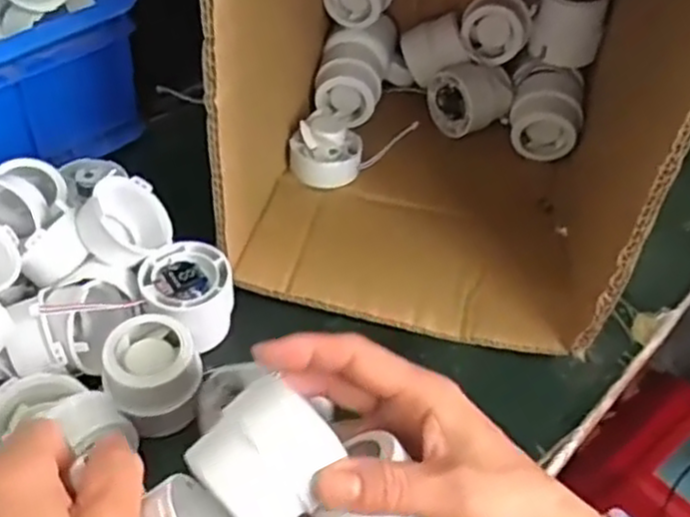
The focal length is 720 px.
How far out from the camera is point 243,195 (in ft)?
1.46

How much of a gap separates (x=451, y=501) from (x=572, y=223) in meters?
0.30

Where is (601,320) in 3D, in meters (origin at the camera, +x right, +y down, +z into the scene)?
(0.145, 0.035, 0.416)

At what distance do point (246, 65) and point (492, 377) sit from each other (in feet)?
0.78

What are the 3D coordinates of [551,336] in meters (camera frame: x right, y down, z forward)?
(0.127, 0.048, 0.451)

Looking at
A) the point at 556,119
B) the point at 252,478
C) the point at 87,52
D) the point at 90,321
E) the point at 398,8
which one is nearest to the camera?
the point at 252,478

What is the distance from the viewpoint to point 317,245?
1.661ft

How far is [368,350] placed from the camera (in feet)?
1.05

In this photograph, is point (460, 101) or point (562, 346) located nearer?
point (562, 346)

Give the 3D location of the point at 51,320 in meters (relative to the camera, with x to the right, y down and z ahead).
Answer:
(-0.162, 0.034, 0.391)

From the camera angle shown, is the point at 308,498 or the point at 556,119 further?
the point at 556,119

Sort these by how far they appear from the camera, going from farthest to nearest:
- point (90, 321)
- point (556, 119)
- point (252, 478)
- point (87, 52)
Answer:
point (556, 119) → point (87, 52) → point (90, 321) → point (252, 478)

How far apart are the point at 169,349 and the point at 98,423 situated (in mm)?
63

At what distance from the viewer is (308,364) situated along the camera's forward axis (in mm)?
318

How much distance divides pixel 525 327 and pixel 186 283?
8.33 inches

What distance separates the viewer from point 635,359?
1.524ft

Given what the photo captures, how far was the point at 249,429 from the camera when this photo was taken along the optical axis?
10.92 inches

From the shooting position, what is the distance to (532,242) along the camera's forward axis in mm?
523

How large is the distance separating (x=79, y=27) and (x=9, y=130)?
86 mm

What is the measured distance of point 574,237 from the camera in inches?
20.50

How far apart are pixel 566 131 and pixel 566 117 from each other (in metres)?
0.01

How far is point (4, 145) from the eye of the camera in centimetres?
48.9

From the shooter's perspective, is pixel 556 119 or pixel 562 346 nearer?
pixel 562 346
